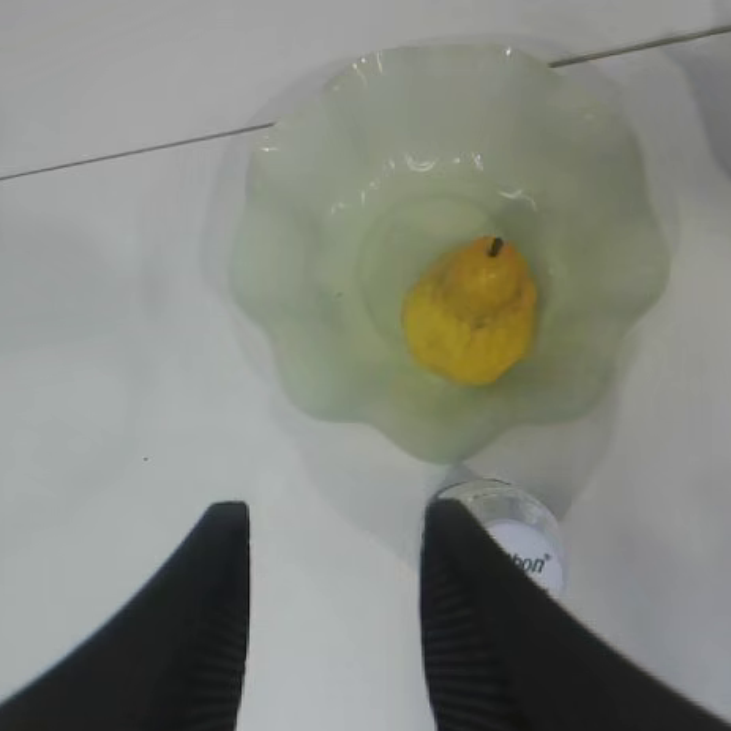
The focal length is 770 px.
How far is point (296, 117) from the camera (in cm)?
41.8
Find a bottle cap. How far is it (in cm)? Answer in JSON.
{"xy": [521, 539], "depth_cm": 24.2}
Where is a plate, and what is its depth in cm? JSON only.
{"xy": [286, 254], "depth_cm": 42.7}
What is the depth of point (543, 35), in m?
0.46
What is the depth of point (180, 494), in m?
0.44
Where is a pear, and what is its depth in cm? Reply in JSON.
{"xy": [469, 313], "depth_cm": 36.8}
